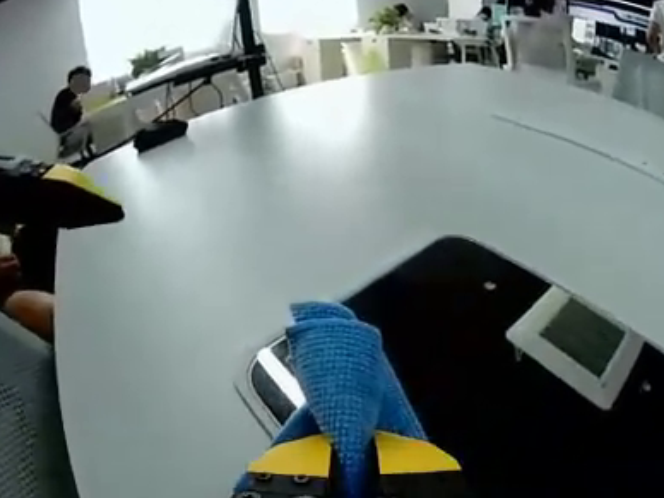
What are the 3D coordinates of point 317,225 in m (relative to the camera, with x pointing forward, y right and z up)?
(0.264, -0.011, 0.018)

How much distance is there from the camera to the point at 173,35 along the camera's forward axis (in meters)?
3.329

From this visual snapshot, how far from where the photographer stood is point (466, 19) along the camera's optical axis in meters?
3.586

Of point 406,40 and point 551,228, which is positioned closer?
point 551,228

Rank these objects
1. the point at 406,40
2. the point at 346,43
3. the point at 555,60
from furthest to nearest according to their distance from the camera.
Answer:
the point at 346,43 → the point at 406,40 → the point at 555,60

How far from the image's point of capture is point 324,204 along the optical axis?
28.7 cm

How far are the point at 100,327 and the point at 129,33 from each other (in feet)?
14.731

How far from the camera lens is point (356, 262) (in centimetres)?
22.2

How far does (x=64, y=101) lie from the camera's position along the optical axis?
2.397m

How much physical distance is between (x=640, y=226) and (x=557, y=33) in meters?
1.929

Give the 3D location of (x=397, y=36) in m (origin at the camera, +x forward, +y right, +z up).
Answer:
(3.454, 0.715, 2.358)

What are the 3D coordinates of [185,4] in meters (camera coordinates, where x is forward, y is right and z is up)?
(3.231, -1.680, 2.871)

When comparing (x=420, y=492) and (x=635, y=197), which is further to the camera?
(x=635, y=197)

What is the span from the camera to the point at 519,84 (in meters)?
0.745

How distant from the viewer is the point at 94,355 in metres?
0.179

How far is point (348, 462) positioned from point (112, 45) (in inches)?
183.67

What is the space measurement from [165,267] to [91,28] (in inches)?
182.72

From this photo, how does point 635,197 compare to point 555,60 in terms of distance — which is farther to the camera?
point 555,60

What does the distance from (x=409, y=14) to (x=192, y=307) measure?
5119mm

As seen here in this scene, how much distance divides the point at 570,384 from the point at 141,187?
1.462 ft

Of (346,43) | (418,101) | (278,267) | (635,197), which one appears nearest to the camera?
(278,267)

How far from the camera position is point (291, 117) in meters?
0.542

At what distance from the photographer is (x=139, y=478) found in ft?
0.382
